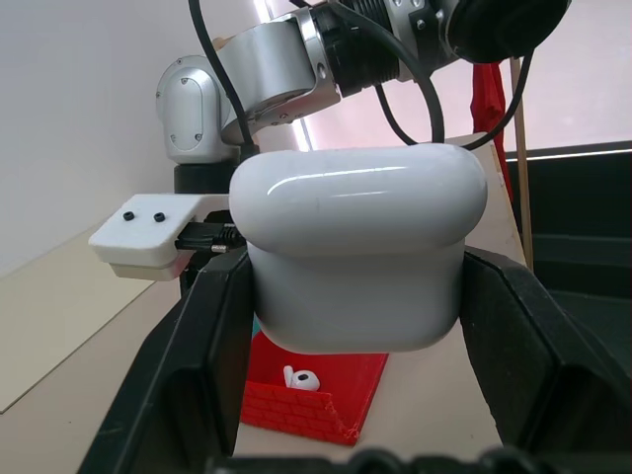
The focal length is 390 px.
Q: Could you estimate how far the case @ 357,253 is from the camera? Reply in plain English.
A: The distance from the camera to the case @ 357,253 comes out to 8.0 cm.
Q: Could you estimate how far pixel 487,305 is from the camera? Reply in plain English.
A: The distance from the camera to pixel 487,305 comes out to 7.8 cm.
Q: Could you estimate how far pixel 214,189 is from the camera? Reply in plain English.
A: The distance from the camera to pixel 214,189 comes out to 25.0 cm.
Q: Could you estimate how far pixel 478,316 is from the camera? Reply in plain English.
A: The distance from the camera to pixel 478,316 comes out to 8.3 cm.
